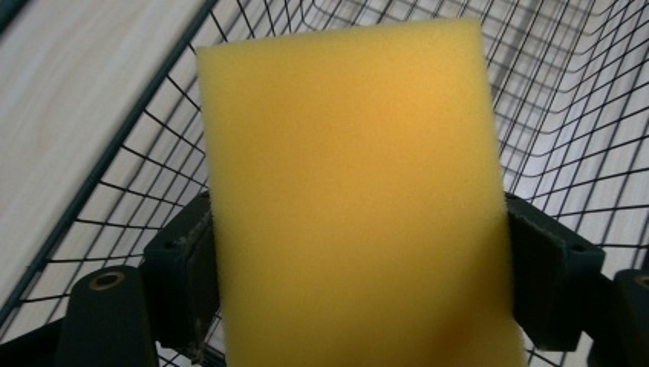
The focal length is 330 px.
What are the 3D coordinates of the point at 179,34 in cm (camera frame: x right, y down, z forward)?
(-8.3, -8.5, 18.8)

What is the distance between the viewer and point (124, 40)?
7.38 inches

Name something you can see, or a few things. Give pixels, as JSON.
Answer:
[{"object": "sponge", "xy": [352, 190]}]

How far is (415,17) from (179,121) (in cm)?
14.5

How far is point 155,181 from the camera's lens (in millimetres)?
171

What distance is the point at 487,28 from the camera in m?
0.19

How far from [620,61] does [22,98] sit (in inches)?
13.06

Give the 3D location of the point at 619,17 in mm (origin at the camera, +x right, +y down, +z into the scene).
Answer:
(170, -96, 191)

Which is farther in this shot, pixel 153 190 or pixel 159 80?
pixel 153 190

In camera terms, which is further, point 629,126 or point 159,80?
point 629,126

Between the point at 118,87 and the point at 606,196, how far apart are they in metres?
0.27

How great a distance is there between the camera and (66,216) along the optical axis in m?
0.10

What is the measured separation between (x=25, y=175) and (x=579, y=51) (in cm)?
31.1

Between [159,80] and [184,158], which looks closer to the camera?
[159,80]

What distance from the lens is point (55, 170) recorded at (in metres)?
0.17

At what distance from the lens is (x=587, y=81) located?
18.3 cm

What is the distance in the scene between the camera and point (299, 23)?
187 millimetres

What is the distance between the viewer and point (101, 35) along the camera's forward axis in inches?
7.40
